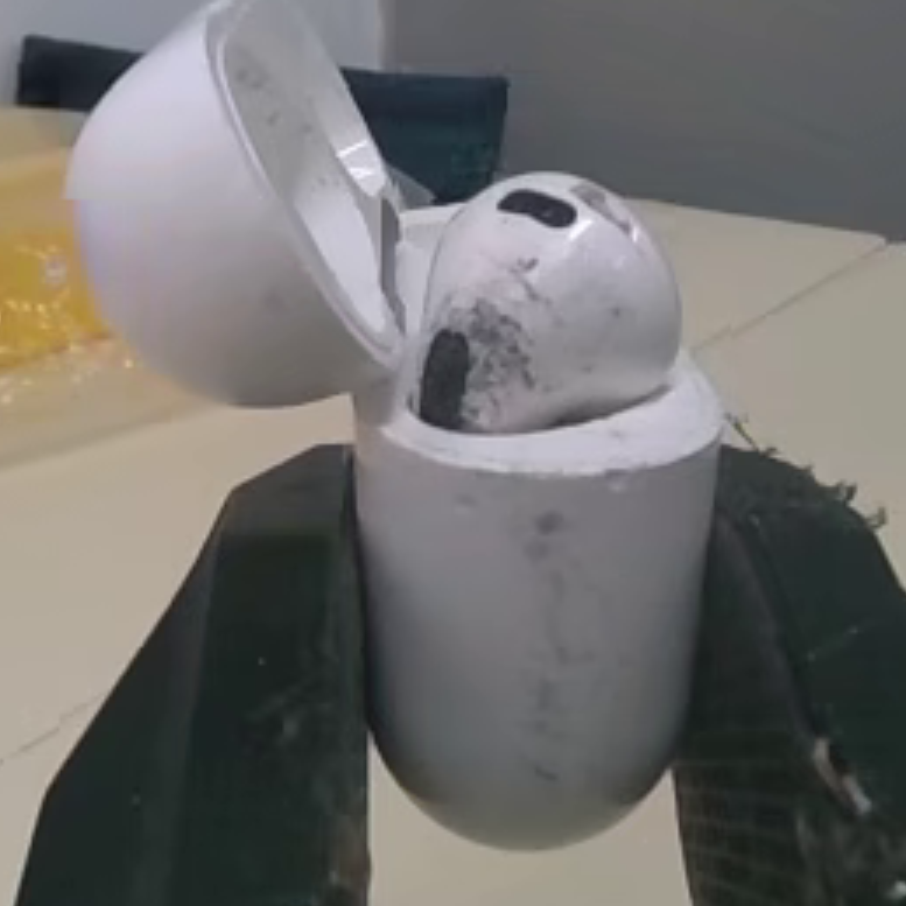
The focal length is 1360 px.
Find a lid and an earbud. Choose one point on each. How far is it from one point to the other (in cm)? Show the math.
Lid: pixel (229, 176), depth ~ 6.8 cm
Earbud: pixel (554, 306), depth ~ 7.0 cm
Offset in the image plane ~ 1.8 cm
Depth offset = 7.0 - 6.8 = 0.2 cm
Total distance = sqrt(offset in the image plane**2 + depth offset**2) = sqrt(1.8**2 + 0.2**2) = 1.8 cm
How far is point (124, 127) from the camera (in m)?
0.071
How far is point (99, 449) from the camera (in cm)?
44.4
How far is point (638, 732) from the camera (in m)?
0.076
